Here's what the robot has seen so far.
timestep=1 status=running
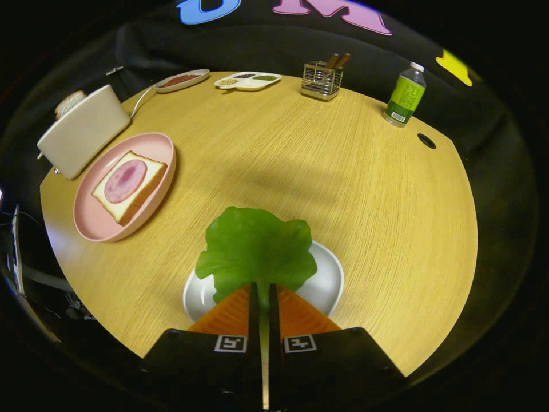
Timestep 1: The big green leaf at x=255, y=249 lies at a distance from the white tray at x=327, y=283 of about 0.08 m.
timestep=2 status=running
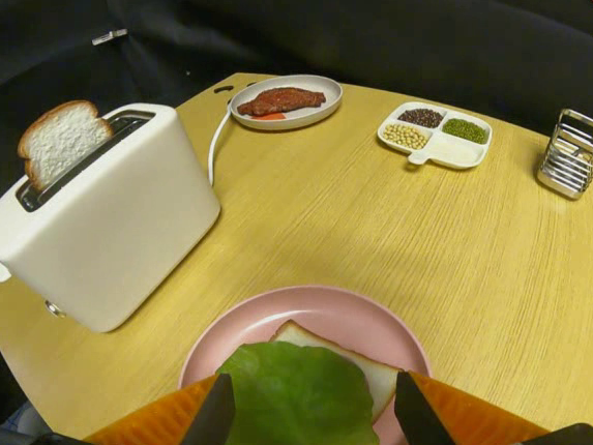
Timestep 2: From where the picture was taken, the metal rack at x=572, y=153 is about 0.32 m away.
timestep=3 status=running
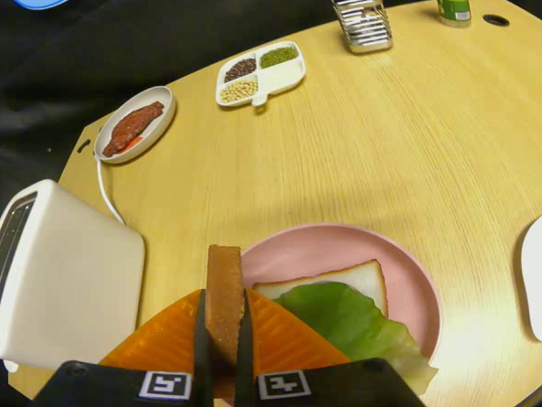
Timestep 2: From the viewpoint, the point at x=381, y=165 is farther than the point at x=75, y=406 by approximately 0.19 m.
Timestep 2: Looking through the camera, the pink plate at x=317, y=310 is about 0.28 m away.
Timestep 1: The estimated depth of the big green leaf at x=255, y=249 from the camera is 0.16 m.
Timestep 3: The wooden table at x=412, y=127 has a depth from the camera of 0.30 m.
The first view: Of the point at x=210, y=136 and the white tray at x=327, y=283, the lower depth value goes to the white tray at x=327, y=283.
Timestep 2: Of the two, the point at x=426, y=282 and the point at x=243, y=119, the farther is the point at x=243, y=119.
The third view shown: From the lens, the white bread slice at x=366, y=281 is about 0.21 m away.
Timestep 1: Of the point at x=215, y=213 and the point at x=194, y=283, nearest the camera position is the point at x=194, y=283.
